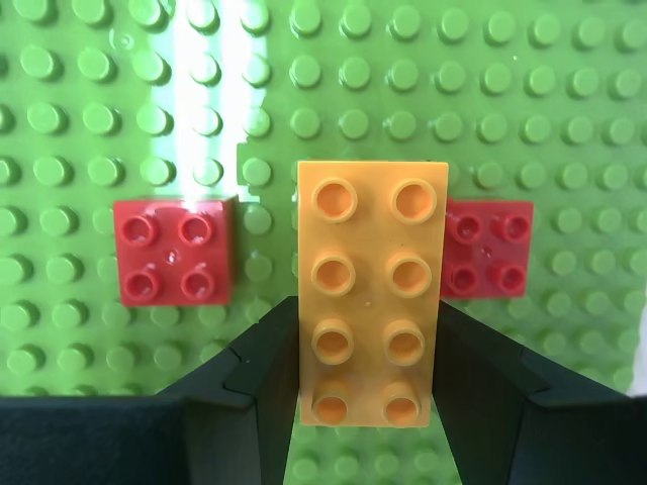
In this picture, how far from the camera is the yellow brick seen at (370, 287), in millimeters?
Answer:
I'd estimate 89 millimeters.
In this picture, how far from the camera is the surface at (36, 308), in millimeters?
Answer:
I'd estimate 138 millimeters.
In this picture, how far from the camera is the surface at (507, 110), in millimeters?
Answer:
I'd estimate 138 millimeters.
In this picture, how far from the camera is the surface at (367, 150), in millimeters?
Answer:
I'd estimate 137 millimeters.
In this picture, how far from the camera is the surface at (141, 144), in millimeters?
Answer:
I'd estimate 130 millimeters.
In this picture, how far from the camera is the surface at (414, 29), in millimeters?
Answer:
I'd estimate 129 millimeters.
